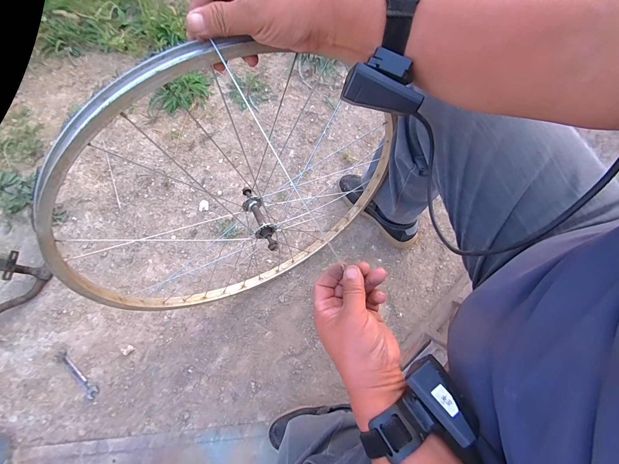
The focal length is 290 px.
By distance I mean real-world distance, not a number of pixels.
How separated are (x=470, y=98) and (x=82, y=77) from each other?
1.282 m

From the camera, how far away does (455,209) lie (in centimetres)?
41.5

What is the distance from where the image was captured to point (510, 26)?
0.683 feet

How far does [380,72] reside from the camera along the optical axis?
0.806 feet

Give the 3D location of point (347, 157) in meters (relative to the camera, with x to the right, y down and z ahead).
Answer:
(0.117, -0.228, 0.874)

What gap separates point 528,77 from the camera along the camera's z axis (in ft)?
0.722

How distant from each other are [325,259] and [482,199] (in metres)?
0.468

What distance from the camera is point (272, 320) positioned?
29.21 inches

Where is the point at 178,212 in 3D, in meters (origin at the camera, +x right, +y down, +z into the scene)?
(-0.388, -0.059, 0.844)

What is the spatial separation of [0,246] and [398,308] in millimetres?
1102

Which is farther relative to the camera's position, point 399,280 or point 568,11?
point 399,280

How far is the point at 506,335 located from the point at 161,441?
0.749 metres

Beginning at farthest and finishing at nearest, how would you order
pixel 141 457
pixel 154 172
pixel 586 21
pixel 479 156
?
pixel 154 172, pixel 141 457, pixel 479 156, pixel 586 21

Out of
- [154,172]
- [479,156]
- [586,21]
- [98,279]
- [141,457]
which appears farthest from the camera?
[154,172]

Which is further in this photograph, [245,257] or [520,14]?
[245,257]

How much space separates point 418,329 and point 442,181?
428 millimetres

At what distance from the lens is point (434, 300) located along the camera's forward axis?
74.4 centimetres

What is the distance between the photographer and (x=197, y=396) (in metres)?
0.685

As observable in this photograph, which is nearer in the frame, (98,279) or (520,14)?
(520,14)

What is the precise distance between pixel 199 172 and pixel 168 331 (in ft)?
1.529

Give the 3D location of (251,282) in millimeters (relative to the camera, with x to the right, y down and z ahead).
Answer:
(-149, 129, 742)

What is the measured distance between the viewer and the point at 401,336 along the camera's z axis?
0.720m

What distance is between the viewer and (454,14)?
8.57 inches
